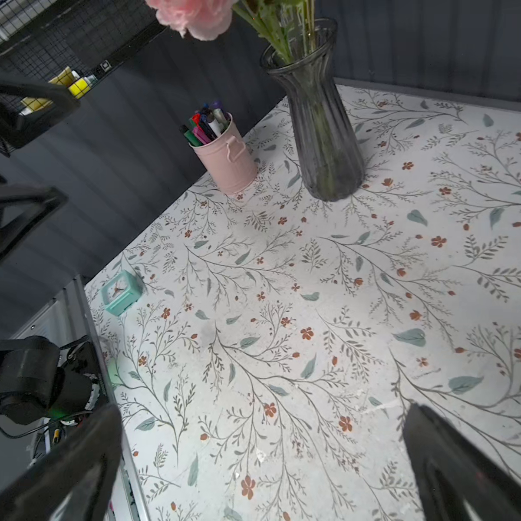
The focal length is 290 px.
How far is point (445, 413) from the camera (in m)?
0.280
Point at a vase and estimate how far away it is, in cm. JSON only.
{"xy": [331, 163], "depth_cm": 43.2}
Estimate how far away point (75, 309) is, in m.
0.610
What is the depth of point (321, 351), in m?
0.359
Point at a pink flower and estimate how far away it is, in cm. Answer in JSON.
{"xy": [204, 17], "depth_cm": 20.0}
